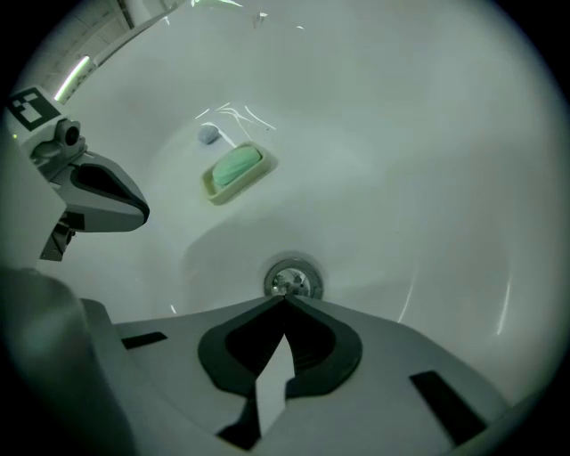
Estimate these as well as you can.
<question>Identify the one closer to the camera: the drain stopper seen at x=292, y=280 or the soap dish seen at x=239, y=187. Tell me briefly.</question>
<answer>The drain stopper.</answer>
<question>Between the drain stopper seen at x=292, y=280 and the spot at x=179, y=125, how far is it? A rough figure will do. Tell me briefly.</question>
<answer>I'd say 653 millimeters.</answer>
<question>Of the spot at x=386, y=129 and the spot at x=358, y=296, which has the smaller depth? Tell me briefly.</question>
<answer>The spot at x=358, y=296 is nearer.</answer>
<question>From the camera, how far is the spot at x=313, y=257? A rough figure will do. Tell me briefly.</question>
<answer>Approximately 169 millimeters.</answer>
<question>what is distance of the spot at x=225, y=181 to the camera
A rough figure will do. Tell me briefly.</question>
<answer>The spot at x=225, y=181 sits about 208 millimeters away.</answer>
